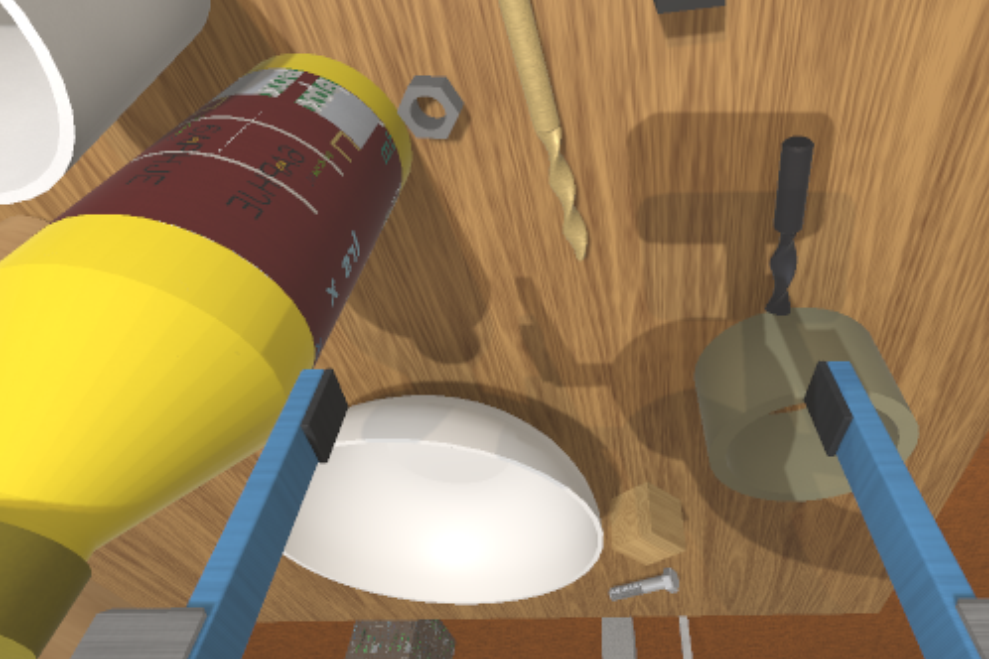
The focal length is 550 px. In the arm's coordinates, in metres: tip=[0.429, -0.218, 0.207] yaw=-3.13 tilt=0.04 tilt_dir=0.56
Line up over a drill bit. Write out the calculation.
Drill bit: at (541, 104)
Spot straight below the gripper: (581, 130)
Error right in the picture: about -0.014 m
Error up in the picture: about 0.014 m
Picture right, in the arm's axes = (cos(yaw), sin(yaw)) = (cos(-3.13), sin(-3.13)) = (-1.000, -0.012)
Picture up, in the arm's axes = (-sin(yaw), cos(yaw)) = (0.012, -1.000)
Move = error right * picture right + error up * picture up = -0.014 * (-1.000, -0.012) + 0.014 * (0.012, -1.000) = (0.014, -0.014) m
Goal = tip + move = (0.429, -0.218) + (0.014, -0.014) = (0.443, -0.232) m
Length of the move = sqrt(0.014^2 + (-0.014)^2) = 0.01980 m
Lined up already (within 0.02 m)? 0.01980 < 0.02, so yes
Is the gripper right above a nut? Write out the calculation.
Nut: at (420, 118)
Spot straight below the gripper: (581, 130)
Error right in the picture: about -0.059 m
Error up in the picture: about 0.008 m
Picture right, in the arm's axes = (cos(yaw), sin(yaw)) = (cos(-3.13), sin(-3.13)) = (-1.000, -0.012)
Picture up, in the arm's axes = (-sin(yaw), cos(yaw)) = (0.012, -1.000)
Move = error right * picture right + error up * picture up = -0.059 * (-1.000, -0.012) + 0.008 * (0.012, -1.000) = (0.059, -0.007) m
Goal = tip + move = (0.429, -0.218) + (0.059, -0.007) = (0.488, -0.225) m
Length of the move = sqrt(0.059^2 + (-0.007)^2) = 0.059 m
Lined up (within 0.02 m)? 0.059 >= 0.02, so no
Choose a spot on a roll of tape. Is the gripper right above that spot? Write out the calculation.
Roll of tape: at (775, 378)
Spot straight below the gripper: (581, 130)
Error right in the picture: about 0.083 m
Error up in the picture: about -0.097 m
Picture right, in the arm's axes = (cos(yaw), sin(yaw)) = (cos(-3.13), sin(-3.13)) = (-1.000, -0.012)
Picture up, in the arm's axes = (-sin(yaw), cos(yaw)) = (0.012, -1.000)
Move = error right * picture right + error up * picture up = 0.083 * (-1.000, -0.012) + (-0.097) * (0.012, -1.000) = (-0.084, 0.096) m
Goal = tip + move = (0.429, -0.218) + (-0.084, 0.096) = (0.345, -0.122) m
Length of the move = sqrt((-0.084)^2 + 0.096^2) = 0.128 m
Lined up (within 0.02 m)? 0.128 >= 0.02, so no
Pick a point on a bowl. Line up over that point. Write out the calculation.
Bowl: at (445, 505)
Spot straight below the gripper: (581, 130)
Error right in the picture: about -0.094 m
Error up in the picture: about -0.269 m
Picture right, in the arm's axes = (cos(yaw), sin(yaw)) = (cos(-3.13), sin(-3.13)) = (-1.000, -0.012)
Picture up, in the arm's axes = (-sin(yaw), cos(yaw)) = (0.012, -1.000)
Move = error right * picture right + error up * picture up = -0.094 * (-1.000, -0.012) + (-0.269) * (0.012, -1.000) = (0.091, 0.270) m
Goal = tip + move = (0.429, -0.218) + (0.091, 0.270) = (0.520, 0.052) m
Length of the move = sqrt(0.091^2 + 0.270^2) = 0.285 m
Lined up already (within 0.02 m)? 0.285 >= 0.02, so no
